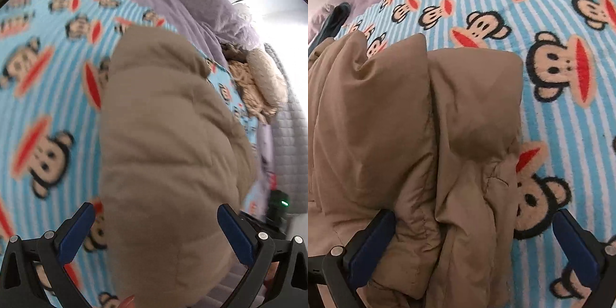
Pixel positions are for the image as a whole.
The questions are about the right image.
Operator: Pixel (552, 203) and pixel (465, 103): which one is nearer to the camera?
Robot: pixel (465, 103)
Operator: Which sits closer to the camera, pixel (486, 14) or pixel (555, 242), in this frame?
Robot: pixel (555, 242)
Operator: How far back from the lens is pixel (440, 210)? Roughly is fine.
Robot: about 11cm
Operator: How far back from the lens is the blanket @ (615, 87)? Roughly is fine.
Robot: about 12cm
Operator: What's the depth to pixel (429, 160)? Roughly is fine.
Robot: about 11cm
